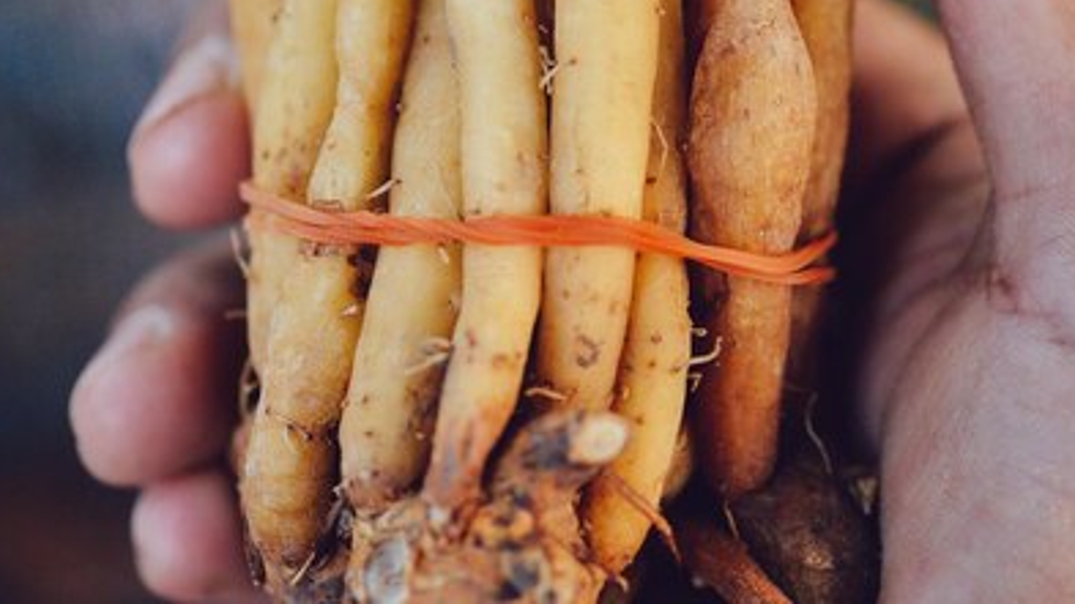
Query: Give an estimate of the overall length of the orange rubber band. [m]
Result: Looks like 0.062 m.
